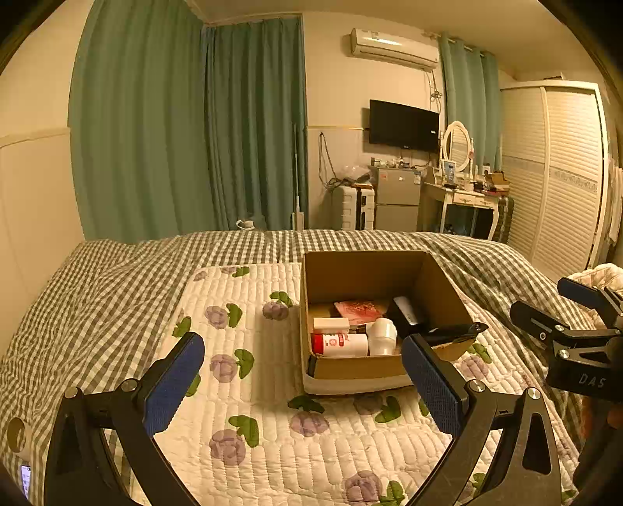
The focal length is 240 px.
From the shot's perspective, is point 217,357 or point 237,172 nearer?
point 217,357

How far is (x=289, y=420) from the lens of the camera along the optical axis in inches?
9.48

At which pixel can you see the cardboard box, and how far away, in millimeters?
(374, 311), 386 millimeters

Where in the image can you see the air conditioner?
[393,49]

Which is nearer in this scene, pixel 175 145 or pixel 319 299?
pixel 319 299

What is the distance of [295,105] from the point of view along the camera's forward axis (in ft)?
5.999

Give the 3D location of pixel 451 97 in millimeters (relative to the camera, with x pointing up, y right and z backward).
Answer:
(1707, 1511, -1610)

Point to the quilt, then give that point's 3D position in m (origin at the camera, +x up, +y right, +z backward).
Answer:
[273,389], at (-0.160, -0.038, -0.281)

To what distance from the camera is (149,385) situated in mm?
63

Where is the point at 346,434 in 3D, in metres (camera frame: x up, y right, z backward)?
(-0.193, 0.051, -0.224)

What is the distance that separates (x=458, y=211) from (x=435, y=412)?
261.7cm

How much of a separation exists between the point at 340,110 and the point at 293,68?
0.621 meters

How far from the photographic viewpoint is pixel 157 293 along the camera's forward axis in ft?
1.291

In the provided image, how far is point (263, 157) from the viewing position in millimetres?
2026

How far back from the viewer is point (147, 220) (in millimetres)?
1135

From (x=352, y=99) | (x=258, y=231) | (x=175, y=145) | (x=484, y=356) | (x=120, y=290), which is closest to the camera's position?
(x=484, y=356)

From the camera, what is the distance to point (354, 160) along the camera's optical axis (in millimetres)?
2000

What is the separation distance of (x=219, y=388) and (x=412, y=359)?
258 millimetres

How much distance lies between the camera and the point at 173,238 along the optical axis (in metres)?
0.638

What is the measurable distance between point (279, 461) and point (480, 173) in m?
2.824
